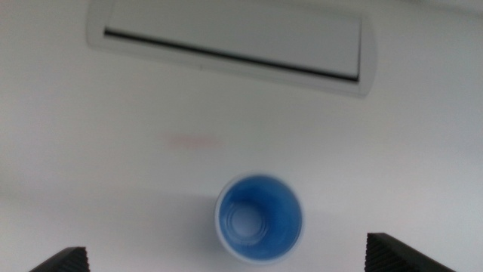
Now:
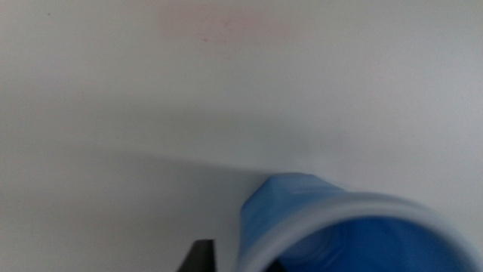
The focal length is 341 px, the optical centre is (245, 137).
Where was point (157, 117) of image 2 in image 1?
[179, 162]
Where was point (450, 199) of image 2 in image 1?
[317, 194]
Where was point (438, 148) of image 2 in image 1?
[306, 170]
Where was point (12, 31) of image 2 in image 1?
[119, 129]
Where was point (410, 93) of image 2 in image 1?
[289, 147]
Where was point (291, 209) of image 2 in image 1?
[242, 202]
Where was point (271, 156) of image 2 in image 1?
[231, 178]
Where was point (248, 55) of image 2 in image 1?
[219, 134]
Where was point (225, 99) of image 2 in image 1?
[209, 153]
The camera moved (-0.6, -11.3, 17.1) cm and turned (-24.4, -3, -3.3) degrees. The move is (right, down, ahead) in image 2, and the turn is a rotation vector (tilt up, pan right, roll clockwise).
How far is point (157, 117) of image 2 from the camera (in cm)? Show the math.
Match in image 1: (179, 162)
Lens distortion: small
Without the rotation = (179, 162) rotated by (24.4, 3, 3.3) degrees = (197, 8)
Parallax in y = 8 - 117 = -109 px
Pixels from centre = 8 - 137 = -129 px
Depth = (focal length * move down - pixels from centre * move ahead) / parallax = (341 * (-11.3) - (-129) * 17.1) / (-109) = (-3853.3 - (-2205.9)) / (-109) = -1647.4 / (-109) = 15.1 cm
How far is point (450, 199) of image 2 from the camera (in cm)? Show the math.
Match in image 1: (317, 194)
Lens distortion: small
Without the rotation = (317, 194) rotated by (24.4, 3, 3.3) degrees = (338, 51)
Parallax in y = 51 - 199 = -148 px
Pixels from centre = 51 - 137 = -86 px
Depth = (focal length * move down - pixels from centre * move ahead) / parallax = (341 * (-11.3) - (-86) * 17.1) / (-148) = (-3853.3 - (-1470.6)) / (-148) = -2382.7 / (-148) = 16.1 cm
